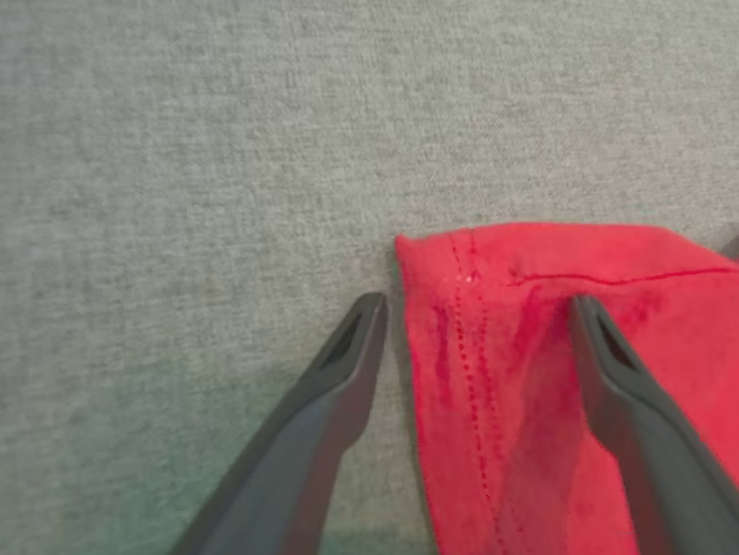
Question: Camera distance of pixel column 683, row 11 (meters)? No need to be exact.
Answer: 0.15 m

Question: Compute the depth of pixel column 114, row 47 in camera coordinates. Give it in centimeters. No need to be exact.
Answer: 11 cm

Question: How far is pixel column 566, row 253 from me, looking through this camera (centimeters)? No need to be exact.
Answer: 11 cm

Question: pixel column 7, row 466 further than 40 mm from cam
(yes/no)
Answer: Yes

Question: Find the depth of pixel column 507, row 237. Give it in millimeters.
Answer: 108 mm

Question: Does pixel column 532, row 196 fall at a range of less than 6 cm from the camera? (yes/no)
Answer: No

